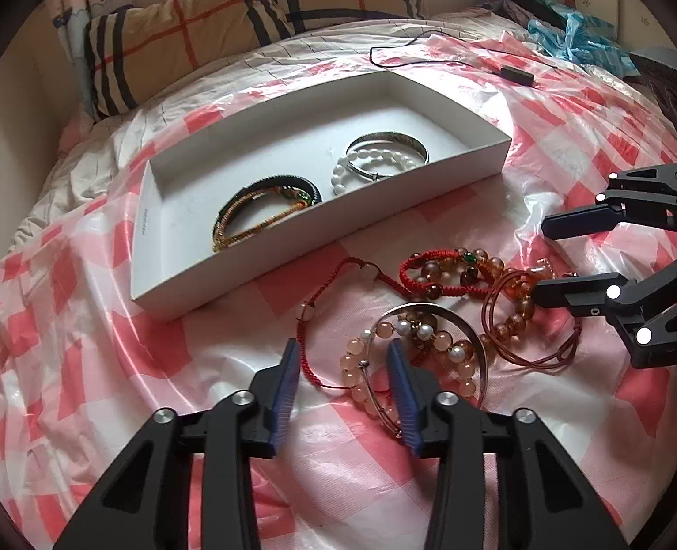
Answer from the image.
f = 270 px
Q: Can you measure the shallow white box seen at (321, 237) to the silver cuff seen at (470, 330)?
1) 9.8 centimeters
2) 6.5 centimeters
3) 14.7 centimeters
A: 1)
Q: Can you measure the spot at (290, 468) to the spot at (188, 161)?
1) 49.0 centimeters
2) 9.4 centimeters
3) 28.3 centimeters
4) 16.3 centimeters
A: 3)
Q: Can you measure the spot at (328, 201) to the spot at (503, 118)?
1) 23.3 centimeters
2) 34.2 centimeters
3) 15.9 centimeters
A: 1)
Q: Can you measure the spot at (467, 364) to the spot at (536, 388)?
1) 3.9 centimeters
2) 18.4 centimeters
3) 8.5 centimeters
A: 1)
